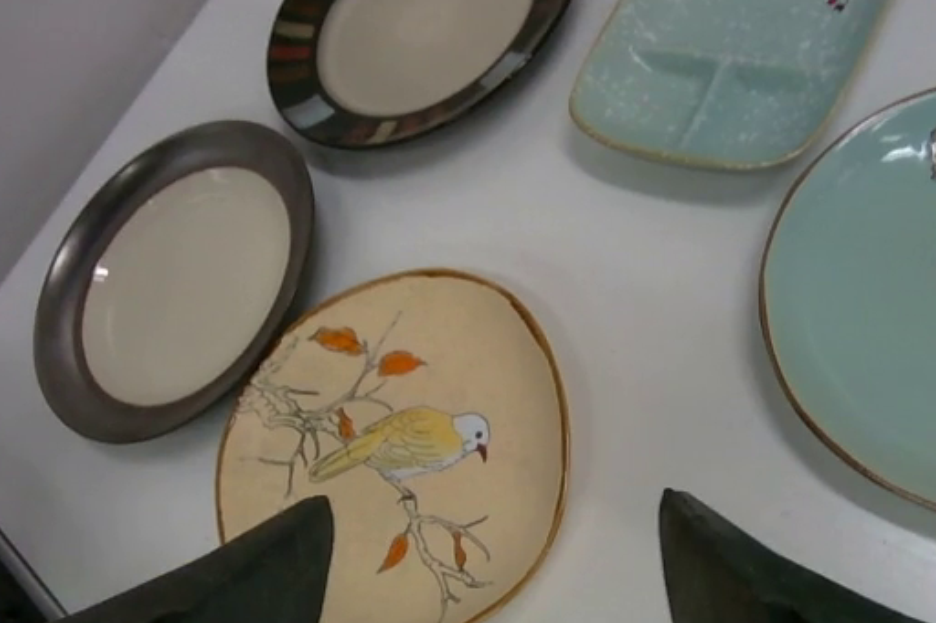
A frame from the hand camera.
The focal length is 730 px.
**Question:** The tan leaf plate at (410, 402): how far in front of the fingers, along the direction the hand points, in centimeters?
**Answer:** 16.4 centimeters

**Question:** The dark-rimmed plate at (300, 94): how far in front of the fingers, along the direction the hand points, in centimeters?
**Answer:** 37.7 centimeters

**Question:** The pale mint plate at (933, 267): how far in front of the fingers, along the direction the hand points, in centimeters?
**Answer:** 16.0 centimeters

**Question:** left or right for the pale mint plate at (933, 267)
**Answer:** Right

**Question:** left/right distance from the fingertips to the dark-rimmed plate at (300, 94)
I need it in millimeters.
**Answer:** Left 135 millimeters

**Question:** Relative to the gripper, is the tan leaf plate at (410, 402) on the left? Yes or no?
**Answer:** Yes

